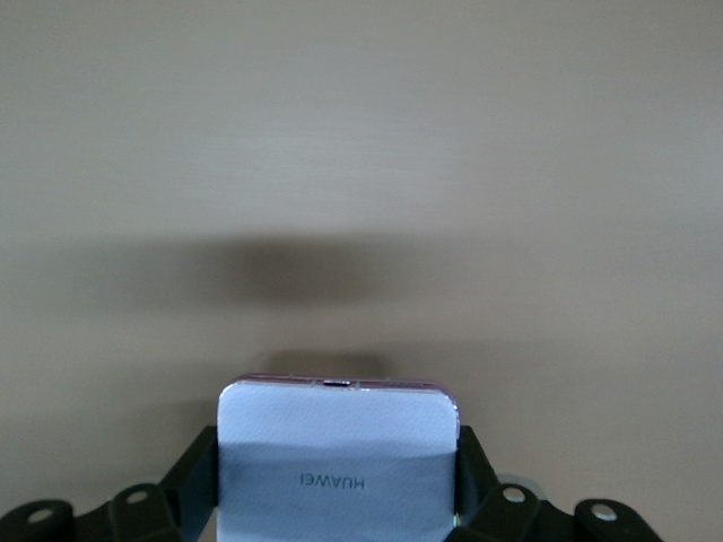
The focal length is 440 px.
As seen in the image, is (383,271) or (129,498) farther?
(383,271)

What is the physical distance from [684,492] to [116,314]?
0.287m

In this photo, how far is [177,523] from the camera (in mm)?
112

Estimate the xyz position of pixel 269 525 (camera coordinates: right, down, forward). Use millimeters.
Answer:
(-29, 75, 131)

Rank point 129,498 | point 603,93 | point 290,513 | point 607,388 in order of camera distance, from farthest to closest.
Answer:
point 607,388, point 603,93, point 290,513, point 129,498

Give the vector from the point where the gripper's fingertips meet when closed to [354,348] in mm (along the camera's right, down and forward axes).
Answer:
(6, -31, 27)

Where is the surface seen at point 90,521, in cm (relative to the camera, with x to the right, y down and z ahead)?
(-6.7, 6.0, 10.6)

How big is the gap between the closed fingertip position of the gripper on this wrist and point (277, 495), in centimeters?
3.7

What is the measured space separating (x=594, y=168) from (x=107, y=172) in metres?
0.203

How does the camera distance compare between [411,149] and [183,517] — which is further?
[411,149]

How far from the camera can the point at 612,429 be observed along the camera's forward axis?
0.214 m

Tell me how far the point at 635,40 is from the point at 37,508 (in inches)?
10.23

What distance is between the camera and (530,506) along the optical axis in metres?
0.103

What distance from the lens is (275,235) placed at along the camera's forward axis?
0.180m

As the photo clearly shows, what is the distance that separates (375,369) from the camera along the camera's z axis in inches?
7.64

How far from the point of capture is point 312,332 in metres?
0.188

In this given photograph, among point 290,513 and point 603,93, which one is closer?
point 290,513

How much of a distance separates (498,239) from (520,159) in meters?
0.035

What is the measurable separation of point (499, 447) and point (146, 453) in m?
0.160

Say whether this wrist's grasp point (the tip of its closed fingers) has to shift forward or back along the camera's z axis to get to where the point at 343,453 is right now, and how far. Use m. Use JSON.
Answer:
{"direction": "back", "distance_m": 0.035}

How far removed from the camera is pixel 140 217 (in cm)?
17.2

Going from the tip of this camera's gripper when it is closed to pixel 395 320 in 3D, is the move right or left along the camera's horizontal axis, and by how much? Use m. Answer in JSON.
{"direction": "right", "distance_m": 0.024}

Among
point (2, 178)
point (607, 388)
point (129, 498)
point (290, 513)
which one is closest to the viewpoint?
point (129, 498)

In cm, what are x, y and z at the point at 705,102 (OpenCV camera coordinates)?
(15.2, -7.8, 19.4)

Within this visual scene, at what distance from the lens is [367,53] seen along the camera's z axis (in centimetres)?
17.3

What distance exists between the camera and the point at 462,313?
0.195 meters

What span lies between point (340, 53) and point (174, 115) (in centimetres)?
6.9
